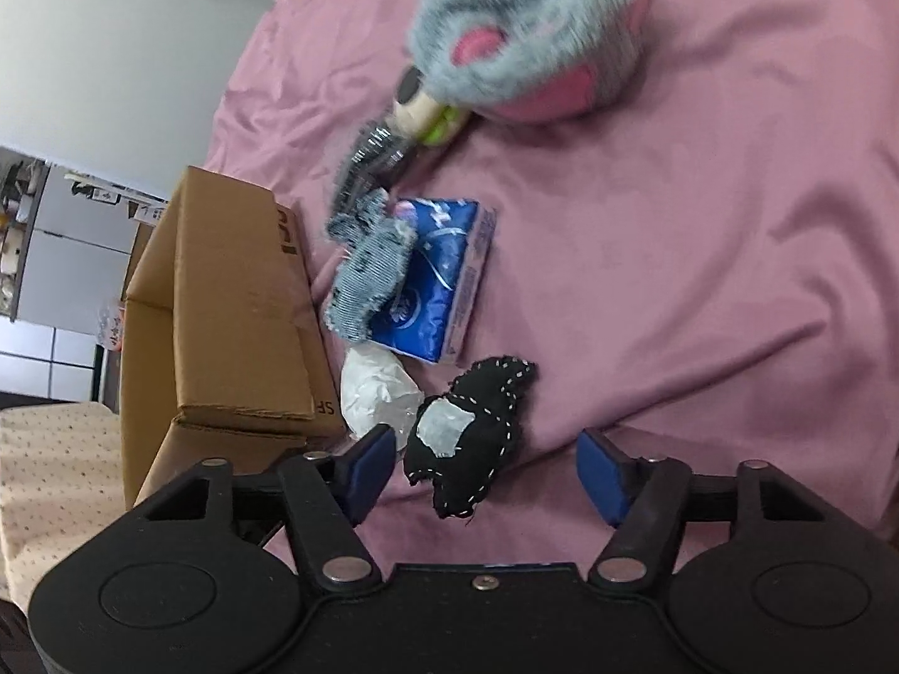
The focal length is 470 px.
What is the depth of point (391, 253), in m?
0.179
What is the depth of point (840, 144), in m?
0.115
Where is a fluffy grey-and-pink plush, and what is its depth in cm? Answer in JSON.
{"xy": [529, 29], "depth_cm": 14.1}
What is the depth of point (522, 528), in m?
0.169
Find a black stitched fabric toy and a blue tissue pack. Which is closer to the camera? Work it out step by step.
Black stitched fabric toy: at (473, 436), depth: about 15.6 cm
Blue tissue pack: at (445, 286), depth: about 18.6 cm
Compare the depths: 15.6 < 18.6
Closer: black stitched fabric toy
